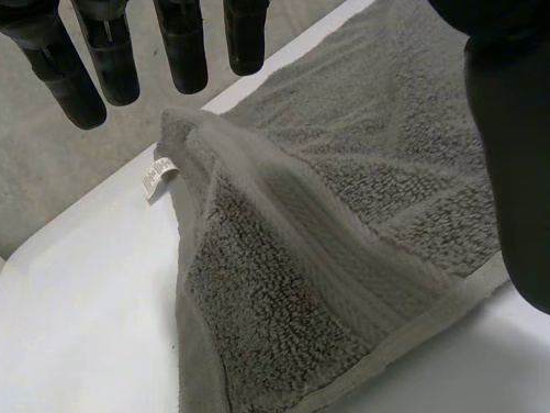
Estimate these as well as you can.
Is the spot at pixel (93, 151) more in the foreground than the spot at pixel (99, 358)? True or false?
false
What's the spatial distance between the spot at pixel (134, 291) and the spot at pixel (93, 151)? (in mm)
That's roughly 394mm.
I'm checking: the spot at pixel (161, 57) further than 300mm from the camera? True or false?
true
